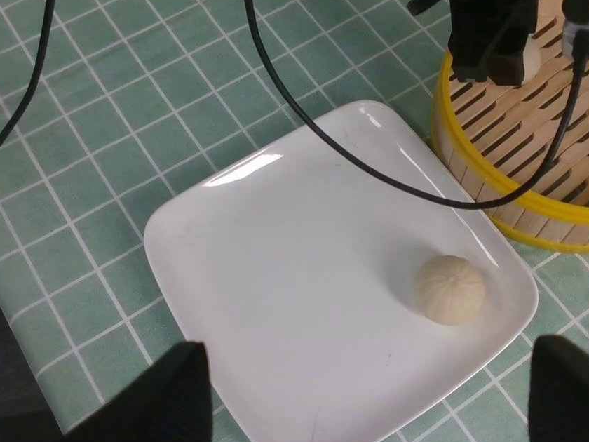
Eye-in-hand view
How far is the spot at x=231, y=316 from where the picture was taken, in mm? That's 494 mm.
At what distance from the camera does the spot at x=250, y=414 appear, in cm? Around 45.8 cm.
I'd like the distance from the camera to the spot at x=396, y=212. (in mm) Approximately 522 mm.
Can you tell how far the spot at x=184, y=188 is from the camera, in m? 0.549 m from the camera.
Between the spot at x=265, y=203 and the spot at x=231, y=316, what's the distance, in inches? I get 3.9 in.
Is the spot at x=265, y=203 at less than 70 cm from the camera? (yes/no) yes
